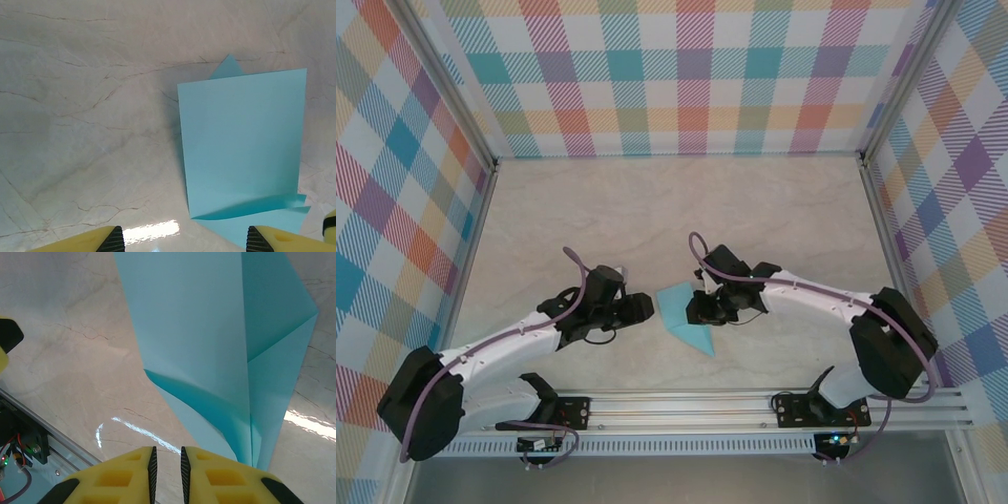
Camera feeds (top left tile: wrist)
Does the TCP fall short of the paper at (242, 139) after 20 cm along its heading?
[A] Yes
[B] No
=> [B] No
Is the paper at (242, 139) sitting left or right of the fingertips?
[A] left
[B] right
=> [B] right
